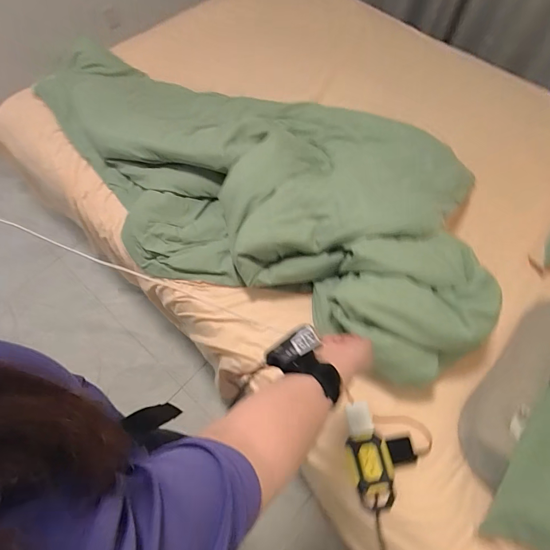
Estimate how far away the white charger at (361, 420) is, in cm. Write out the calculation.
Edges: (356, 402), (362, 436)
Actual size ~ 7.5 cm
Size in the image = sqrt((362 - 356)**2 + (436 - 402)**2) = 35 px
Focal length ~ 350 px
Depth = focal length * actual size / size in the image = 350 * 7.5 / 35 = 75.0 cm
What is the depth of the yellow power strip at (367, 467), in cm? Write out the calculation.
Edges: (366, 436), (384, 511)
Actual size ~ 16.0 cm
Size in the image = sqrt((384 - 366)**2 + (511 - 436)**2) = 77 px
Depth = focal length * actual size / size in the image = 350 * 16.0 / 77 = 72.7 cm
